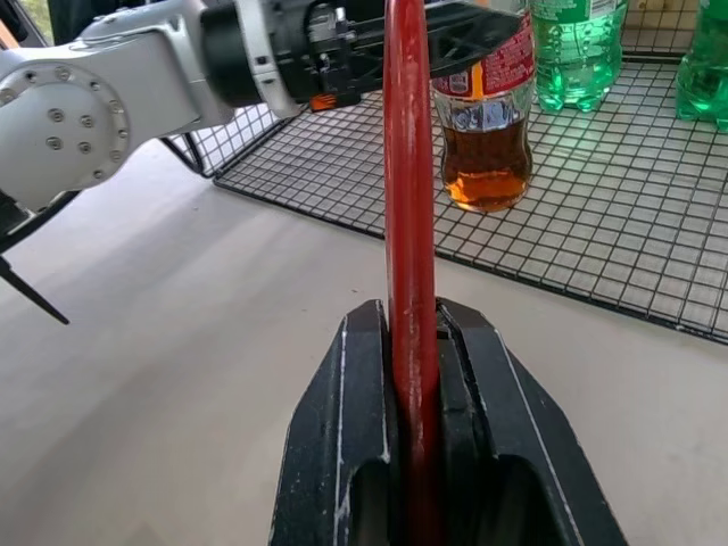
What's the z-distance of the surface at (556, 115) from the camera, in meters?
0.328

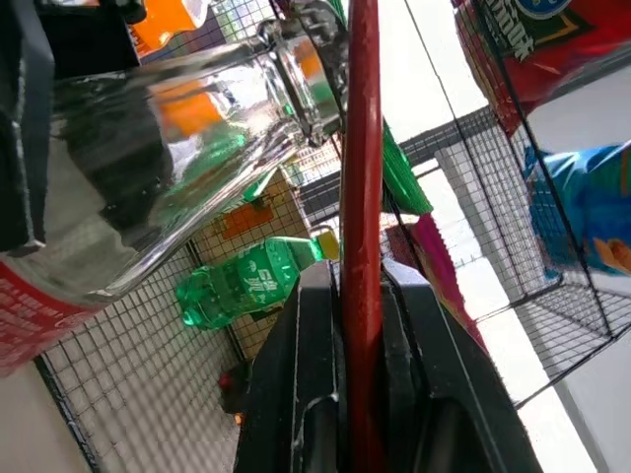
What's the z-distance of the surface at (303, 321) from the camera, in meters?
0.069

